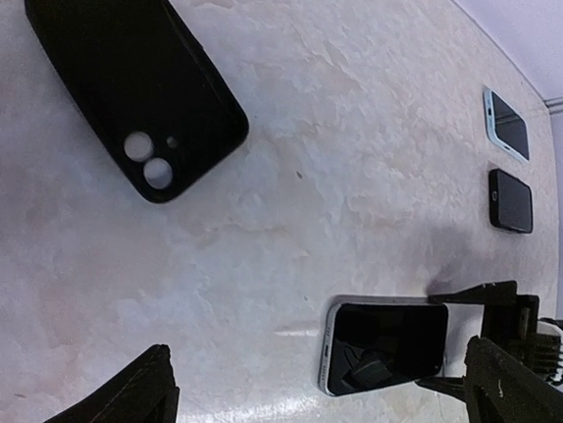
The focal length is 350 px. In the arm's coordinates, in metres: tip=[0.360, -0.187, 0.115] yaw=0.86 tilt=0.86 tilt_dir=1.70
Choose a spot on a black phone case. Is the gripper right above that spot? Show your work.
Black phone case: pixel (164, 92)
Going straight down, the gripper lands at: (200, 310)
Gap right in the picture ≈ -0.027 m
Gap up in the picture ≈ 0.119 m
Picture right, in the arm's axes = (cos(yaw), sin(yaw)) = (cos(0.86), sin(0.86)) = (0.652, 0.758)
Picture up, in the arm's axes = (-sin(yaw), cos(yaw)) = (-0.758, 0.652)
Move = gap right × picture right + gap up × picture up = -0.027 × (0.652, 0.758) + 0.119 × (-0.758, 0.652) = (-0.108, 0.057) m
Target = tip + move = (0.360, -0.187) + (-0.108, 0.057) = (0.252, -0.130) m
Distance to move = √((-0.108)² + 0.057²) = 0.122 m
Lined up (within 0.02 m)? 0.122 ≥ 0.02, so no
